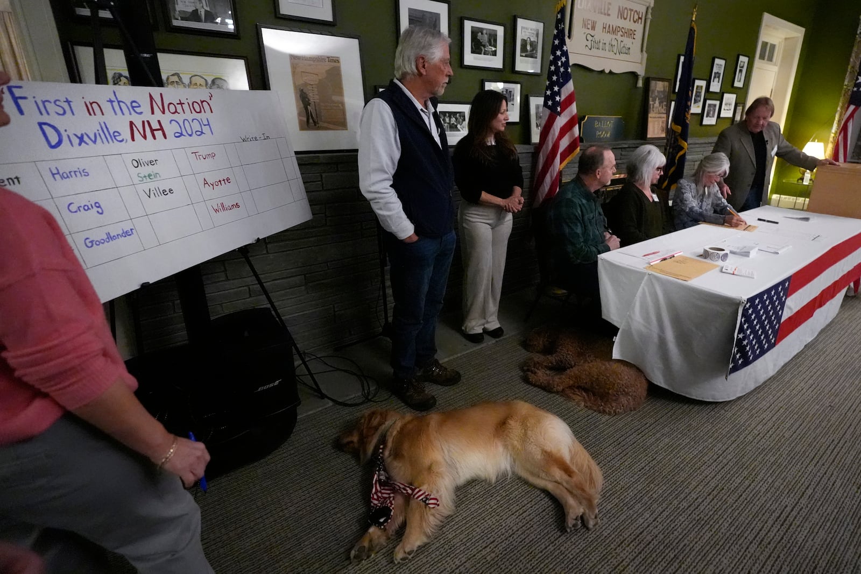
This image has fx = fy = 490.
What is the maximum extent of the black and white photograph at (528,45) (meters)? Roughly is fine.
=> 0.4 m.
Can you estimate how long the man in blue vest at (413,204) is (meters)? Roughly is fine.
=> 1.8 m.
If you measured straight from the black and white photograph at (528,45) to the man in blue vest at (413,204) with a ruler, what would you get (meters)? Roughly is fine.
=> 2.1 m.
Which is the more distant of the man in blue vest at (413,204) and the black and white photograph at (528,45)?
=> The black and white photograph.
